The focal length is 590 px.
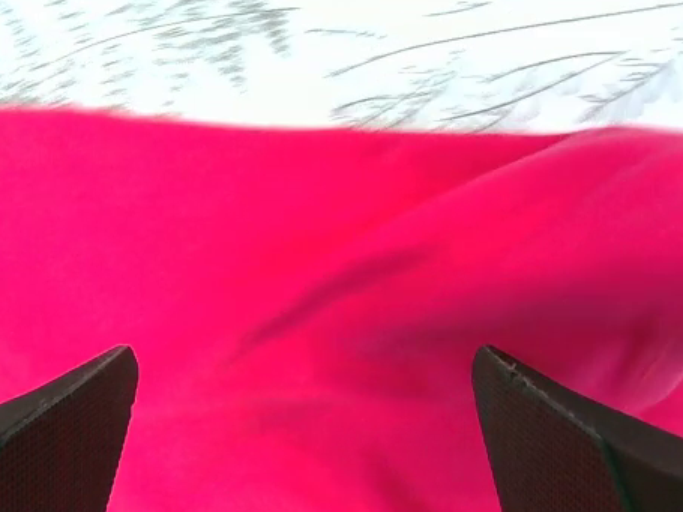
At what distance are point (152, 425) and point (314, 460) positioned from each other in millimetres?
71

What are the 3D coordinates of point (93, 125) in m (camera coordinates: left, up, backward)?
(0.087, 0.046, -0.204)

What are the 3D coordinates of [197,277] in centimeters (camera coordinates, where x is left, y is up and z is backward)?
(5.1, -0.8, -20.6)

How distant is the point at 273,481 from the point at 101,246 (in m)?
0.11

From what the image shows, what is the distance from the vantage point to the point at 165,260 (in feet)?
0.68

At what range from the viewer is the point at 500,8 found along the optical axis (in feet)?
0.53

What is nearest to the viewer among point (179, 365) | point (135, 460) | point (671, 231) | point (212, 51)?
point (671, 231)

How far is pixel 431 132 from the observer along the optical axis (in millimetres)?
175

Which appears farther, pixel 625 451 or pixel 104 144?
pixel 104 144

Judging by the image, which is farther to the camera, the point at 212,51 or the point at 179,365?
the point at 179,365

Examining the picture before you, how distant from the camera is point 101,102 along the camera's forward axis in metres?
0.20

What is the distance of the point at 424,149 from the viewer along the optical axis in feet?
0.58

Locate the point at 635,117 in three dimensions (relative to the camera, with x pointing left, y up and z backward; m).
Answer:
(-0.077, 0.036, -0.159)

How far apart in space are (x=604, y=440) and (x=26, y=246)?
21.5 centimetres

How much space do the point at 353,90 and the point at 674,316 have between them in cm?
11.1

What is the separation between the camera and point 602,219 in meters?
0.17

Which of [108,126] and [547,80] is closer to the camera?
[547,80]

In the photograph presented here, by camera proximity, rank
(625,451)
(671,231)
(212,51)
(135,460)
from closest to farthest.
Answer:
1. (625,451)
2. (671,231)
3. (212,51)
4. (135,460)

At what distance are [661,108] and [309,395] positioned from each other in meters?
0.14

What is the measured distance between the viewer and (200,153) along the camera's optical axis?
19.6cm

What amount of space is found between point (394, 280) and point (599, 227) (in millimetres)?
60

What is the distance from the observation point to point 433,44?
6.66 inches

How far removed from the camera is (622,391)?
0.578 ft
